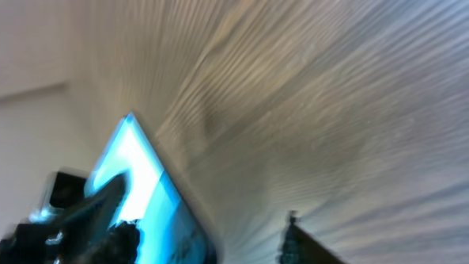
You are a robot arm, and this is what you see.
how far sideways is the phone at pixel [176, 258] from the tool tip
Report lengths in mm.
Probably 15 mm to the left.

